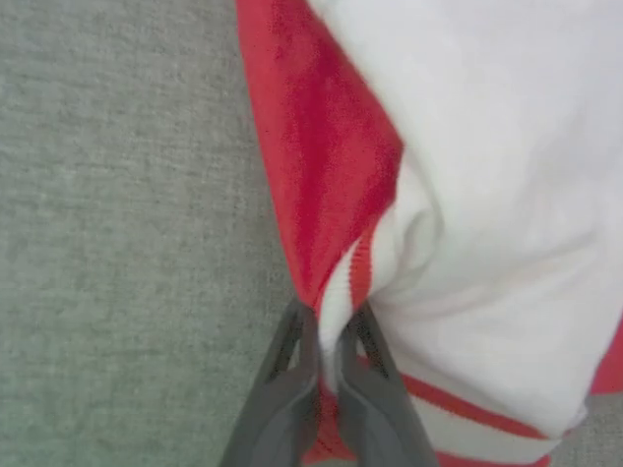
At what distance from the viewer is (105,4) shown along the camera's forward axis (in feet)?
0.378

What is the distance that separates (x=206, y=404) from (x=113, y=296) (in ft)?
0.096

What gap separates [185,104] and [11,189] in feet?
0.130

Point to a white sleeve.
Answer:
(505, 142)

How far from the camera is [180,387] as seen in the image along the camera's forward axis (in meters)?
0.102

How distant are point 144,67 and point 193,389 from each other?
73 mm

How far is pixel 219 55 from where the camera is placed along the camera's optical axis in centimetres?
12.0

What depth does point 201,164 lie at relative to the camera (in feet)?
0.368

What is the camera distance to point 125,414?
99 mm

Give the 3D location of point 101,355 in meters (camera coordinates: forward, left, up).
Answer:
(0.099, 0.042, -0.024)

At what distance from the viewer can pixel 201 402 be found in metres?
0.103

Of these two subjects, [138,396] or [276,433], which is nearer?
[276,433]

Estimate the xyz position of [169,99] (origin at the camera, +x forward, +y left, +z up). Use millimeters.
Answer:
(113, 32, 31)

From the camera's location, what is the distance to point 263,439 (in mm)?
67

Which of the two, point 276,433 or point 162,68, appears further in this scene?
point 162,68

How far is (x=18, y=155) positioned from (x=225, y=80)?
0.155 ft

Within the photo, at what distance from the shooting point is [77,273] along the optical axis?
10.1 cm
